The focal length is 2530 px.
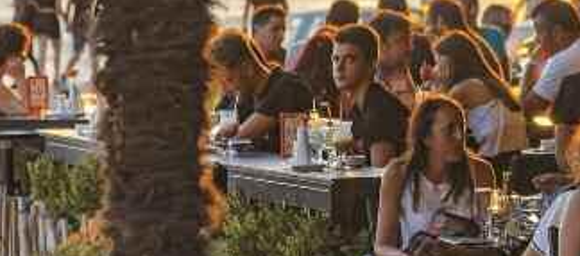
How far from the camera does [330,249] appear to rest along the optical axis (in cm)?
1162

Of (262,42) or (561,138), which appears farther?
(262,42)

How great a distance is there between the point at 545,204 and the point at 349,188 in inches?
60.4

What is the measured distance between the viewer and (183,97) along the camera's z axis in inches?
230

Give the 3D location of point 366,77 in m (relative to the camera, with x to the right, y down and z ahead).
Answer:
(0.34, -0.22, 11.28)

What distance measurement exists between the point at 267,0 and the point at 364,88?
16716 mm

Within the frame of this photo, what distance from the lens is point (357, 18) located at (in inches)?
601

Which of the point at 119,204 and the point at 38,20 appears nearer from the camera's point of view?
the point at 119,204

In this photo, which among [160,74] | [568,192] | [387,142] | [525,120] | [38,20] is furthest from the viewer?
[38,20]

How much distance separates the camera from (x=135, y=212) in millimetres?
5893

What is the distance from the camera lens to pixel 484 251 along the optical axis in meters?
9.36

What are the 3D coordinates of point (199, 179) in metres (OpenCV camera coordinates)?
(-0.21, 0.12, 5.92)

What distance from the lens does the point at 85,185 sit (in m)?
13.7

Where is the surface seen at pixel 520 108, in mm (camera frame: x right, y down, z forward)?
(1151, -98, 12605)

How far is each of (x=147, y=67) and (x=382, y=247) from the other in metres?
3.84

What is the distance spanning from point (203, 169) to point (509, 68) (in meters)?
15.6

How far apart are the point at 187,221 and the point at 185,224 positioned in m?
0.01

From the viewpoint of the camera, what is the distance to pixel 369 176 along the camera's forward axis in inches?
433

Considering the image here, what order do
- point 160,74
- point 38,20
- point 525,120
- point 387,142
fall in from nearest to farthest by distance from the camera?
point 160,74 < point 387,142 < point 525,120 < point 38,20

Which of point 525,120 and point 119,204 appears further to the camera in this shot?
point 525,120

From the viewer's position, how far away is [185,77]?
5.85 metres

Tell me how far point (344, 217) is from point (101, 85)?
17.2 feet

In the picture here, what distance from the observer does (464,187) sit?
31.4 ft
